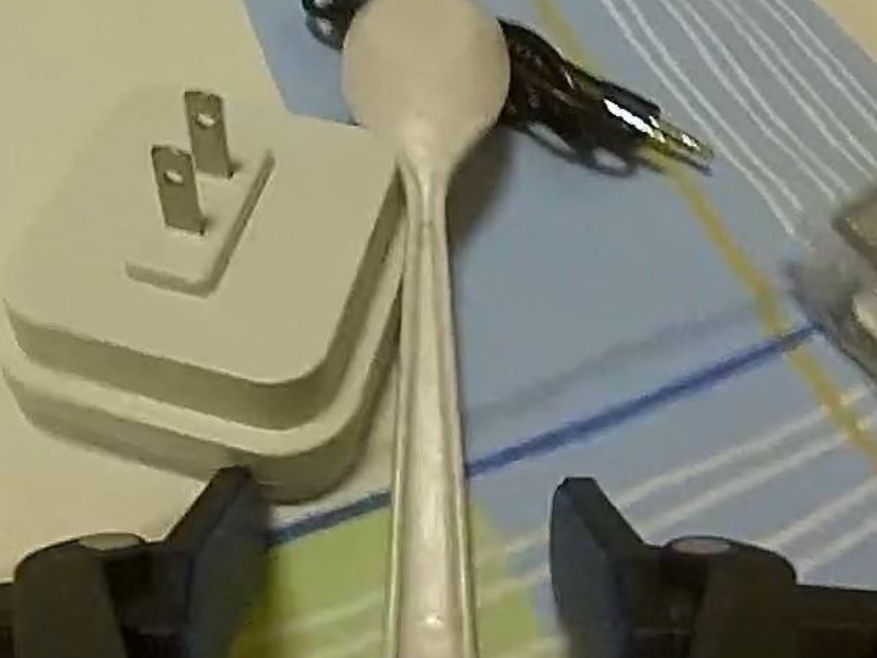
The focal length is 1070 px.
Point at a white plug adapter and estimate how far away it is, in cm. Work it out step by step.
Position in the image: (202, 297)
Endpoints: (28, 231), (395, 335)
Size in the image = sqrt((395 - 28)**2 + (335 - 231)**2) = 381 px
Physical size ~ 6.2 cm
Depth = focal length * physical size / size in the image = 1070 * 6.2 / 381 = 17.4 cm
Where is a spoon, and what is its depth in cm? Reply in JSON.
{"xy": [424, 58], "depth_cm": 20.4}
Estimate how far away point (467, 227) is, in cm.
21.1
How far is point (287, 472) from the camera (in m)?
0.16
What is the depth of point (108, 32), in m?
0.24
